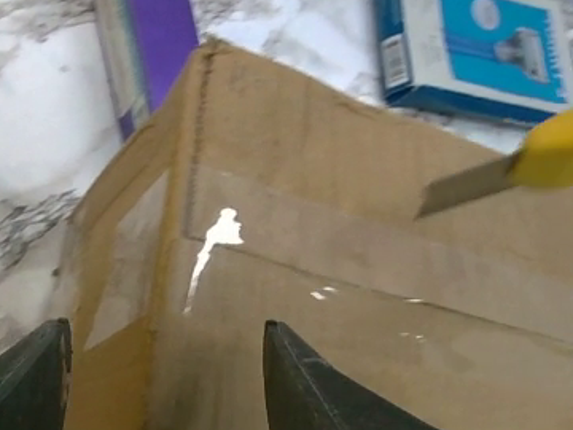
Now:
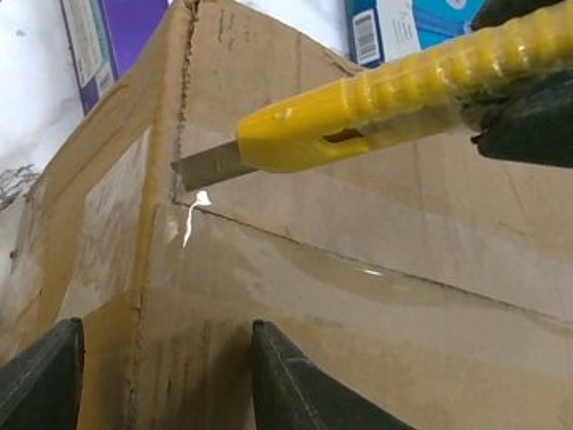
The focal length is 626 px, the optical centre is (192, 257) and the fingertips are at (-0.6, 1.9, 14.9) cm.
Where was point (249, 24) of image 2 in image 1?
[259, 73]
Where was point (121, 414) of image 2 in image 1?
[137, 424]
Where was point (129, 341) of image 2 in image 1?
[144, 360]
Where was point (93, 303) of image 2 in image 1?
[119, 323]
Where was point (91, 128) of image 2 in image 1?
[122, 162]
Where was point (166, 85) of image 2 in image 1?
[182, 131]
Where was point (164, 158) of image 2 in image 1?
[180, 197]
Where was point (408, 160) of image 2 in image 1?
[412, 191]
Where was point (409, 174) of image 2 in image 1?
[413, 205]
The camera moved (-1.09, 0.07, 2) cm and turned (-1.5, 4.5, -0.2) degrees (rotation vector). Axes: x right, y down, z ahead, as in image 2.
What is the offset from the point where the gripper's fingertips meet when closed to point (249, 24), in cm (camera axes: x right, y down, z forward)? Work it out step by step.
Same point in image 1: (259, 73)
Lens distortion: small
Corrected for the turn = (259, 73) rotated by (1.5, -4.5, 0.2) degrees = (211, 56)
Shift in x = 211 - 249 = -38 px
Pixels from centre = 211 - 192 = 19 px
Depth = (focal length * move right - pixels from centre * move ahead) / shift = (626 * (-1.09) - 19 * 2) / (-38) = (-682.34 - 38) / (-38) = -720.34 / (-38) = 19.0 cm
Right of the camera = (x - centre x) * depth / focal length = (249 - 192) * 19.0 / 626 = 1.7 cm
Down from the camera = (y - centre y) * depth / focal length = (24 - 257) * 19.0 / 626 = -7.1 cm
Offset = (right, down, depth) - fingertips = (1.7, -7.1, 19.0) - (-0.6, 1.9, 14.9) = (2.3, -9.0, 4.1) cm
Would closing now pinch that exact spot? no
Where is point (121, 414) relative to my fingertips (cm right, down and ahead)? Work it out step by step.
Same point in image 1: (137, 424)
Lens distortion: small
Corrected for the turn = (137, 424) rotated by (1.5, -4.5, 0.2) degrees = (87, 408)
Shift in x = 87 - 121 = -34 px
Pixels from centre = 87 - 192 = -105 px
Depth = (focal length * move right - pixels from centre * move ahead) / shift = (626 * (-1.09) - (-105) * 2) / (-34) = (-682.34 - (-210)) / (-34) = -472.34 / (-34) = 13.9 cm
Right of the camera = (x - centre x) * depth / focal length = (121 - 192) * 13.9 / 626 = -1.6 cm
Down from the camera = (y - centre y) * depth / focal length = (414 - 257) * 13.9 / 626 = 3.5 cm
Offset = (right, down, depth) - fingertips = (-1.6, 3.5, 13.9) - (-0.6, 1.9, 14.9) = (-1.0, 1.6, -1.0) cm
Would closing now pinch that exact spot? yes
